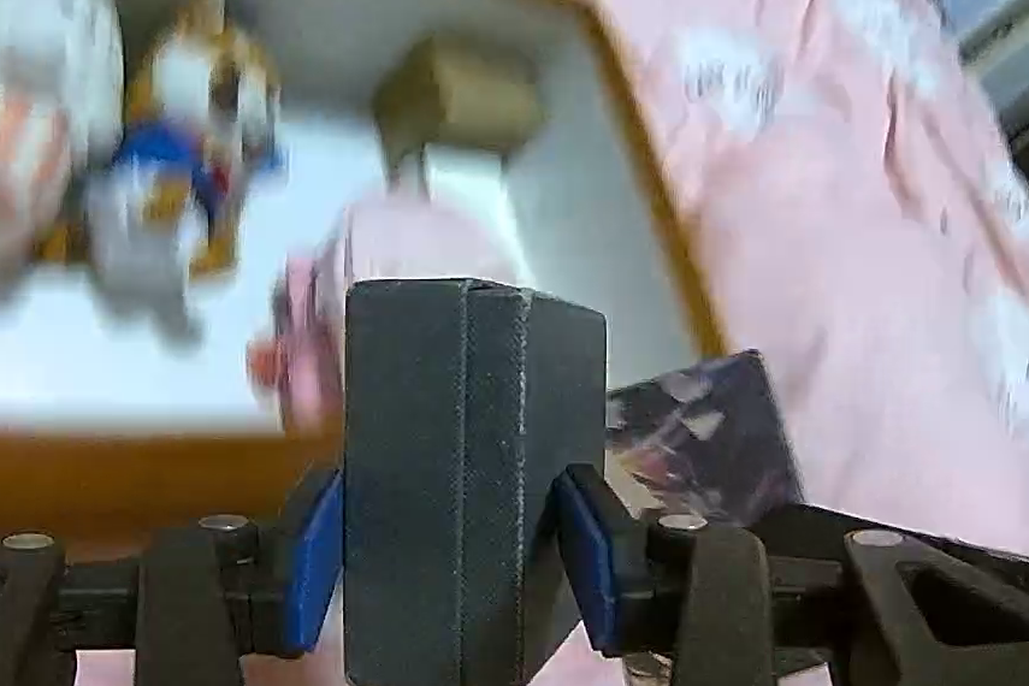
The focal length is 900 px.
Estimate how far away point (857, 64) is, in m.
0.79
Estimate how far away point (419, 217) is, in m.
0.37
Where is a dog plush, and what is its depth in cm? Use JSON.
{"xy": [194, 141], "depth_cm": 32.8}
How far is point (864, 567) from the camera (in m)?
0.08
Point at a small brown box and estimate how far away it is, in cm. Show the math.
Position in the image: (465, 95)
Edge pixels: (370, 115), (538, 84)
Apparent size = sqrt((538 - 370)**2 + (115 - 84)**2) = 171 px
Physical size ~ 8.7 cm
Distance = focal length * physical size / apparent size = 900 * 8.7 / 171 = 45.8 cm
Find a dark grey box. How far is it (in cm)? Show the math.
Position in the image: (465, 479)
Edge pixels: (343, 487), (553, 491)
Apparent size = sqrt((553 - 343)**2 + (491 - 487)**2) = 210 px
Physical size ~ 3.2 cm
Distance = focal length * physical size / apparent size = 900 * 3.2 / 210 = 13.7 cm
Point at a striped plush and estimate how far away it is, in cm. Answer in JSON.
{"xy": [24, 131], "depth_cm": 27.0}
